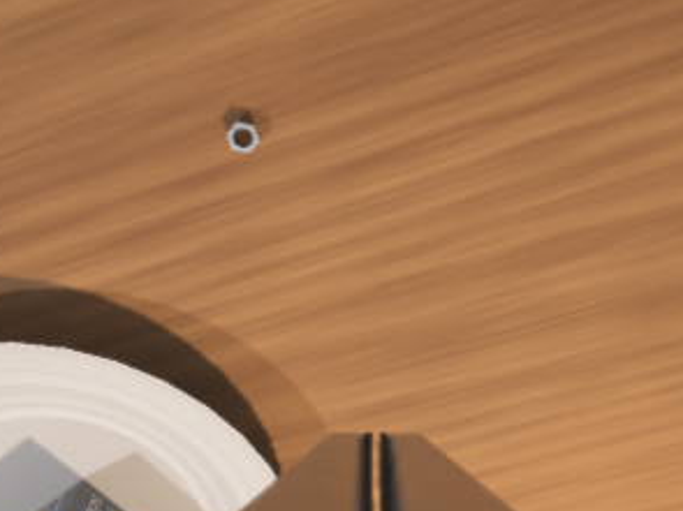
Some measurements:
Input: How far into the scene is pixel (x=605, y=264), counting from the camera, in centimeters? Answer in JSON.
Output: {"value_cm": 28.1}
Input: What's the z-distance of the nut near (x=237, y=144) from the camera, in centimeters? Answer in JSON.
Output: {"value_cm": 26.3}
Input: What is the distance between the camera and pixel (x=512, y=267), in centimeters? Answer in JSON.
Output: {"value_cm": 28.3}
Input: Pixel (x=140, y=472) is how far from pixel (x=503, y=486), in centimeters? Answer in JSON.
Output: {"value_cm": 15.5}
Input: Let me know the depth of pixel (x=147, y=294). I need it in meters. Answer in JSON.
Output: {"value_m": 0.292}
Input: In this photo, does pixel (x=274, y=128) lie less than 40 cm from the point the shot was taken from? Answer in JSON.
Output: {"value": true}
